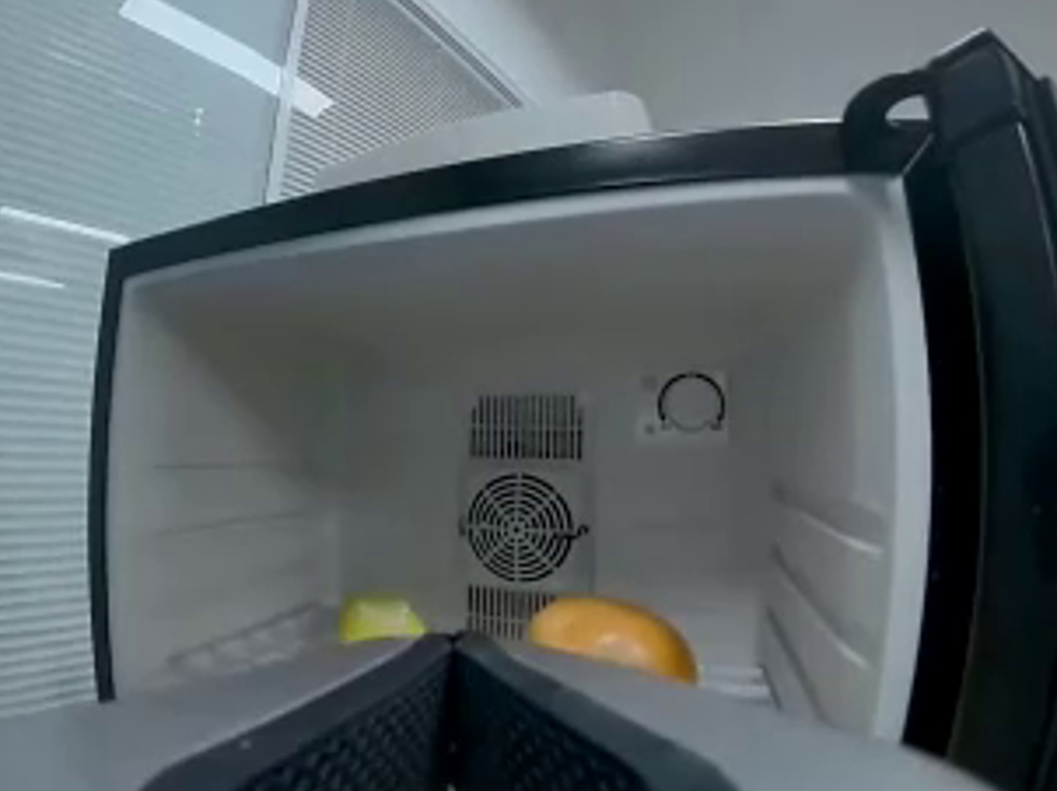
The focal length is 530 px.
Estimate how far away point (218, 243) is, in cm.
25.1
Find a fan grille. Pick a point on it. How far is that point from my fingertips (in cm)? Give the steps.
Where the fingertips would meet: at (432, 631), depth ~ 10.7 cm
Fan grille: at (523, 533), depth ~ 38.0 cm
Ahead = object depth - fingertip depth = 38.0 - 10.7 = 27.3 cm
Right of the fingertips ~ 4.9 cm
Down from the fingertips ~ 5.9 cm
Total distance = sqrt(ahead**2 + right**2 + down**2) = sqrt(27.3**2 + 4.9**2 + 5.9**2) = 28.4 cm
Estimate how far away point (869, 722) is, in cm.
13.2
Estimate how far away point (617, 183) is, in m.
0.178
